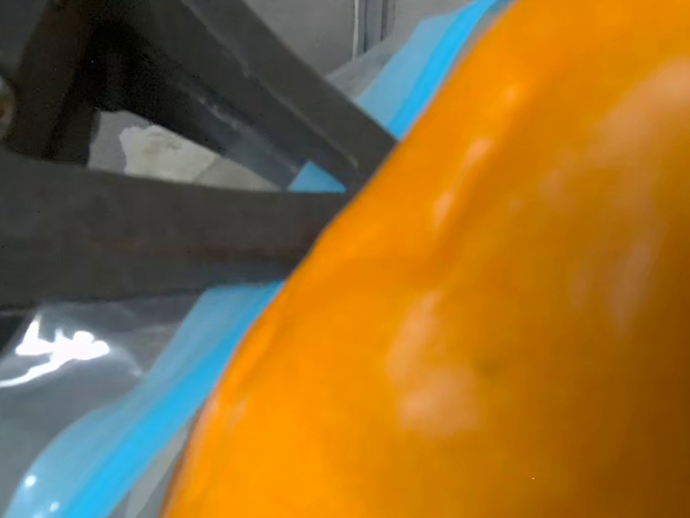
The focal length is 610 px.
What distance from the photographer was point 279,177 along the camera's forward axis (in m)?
0.101

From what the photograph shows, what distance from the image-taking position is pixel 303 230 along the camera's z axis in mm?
87

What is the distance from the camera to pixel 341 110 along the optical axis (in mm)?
98

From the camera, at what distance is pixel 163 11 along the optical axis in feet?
0.302

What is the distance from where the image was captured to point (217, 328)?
0.084 m

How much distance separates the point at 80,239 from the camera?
7.1 cm

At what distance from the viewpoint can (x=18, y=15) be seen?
0.251 feet

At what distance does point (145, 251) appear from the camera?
0.075 metres

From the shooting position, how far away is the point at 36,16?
0.254 ft
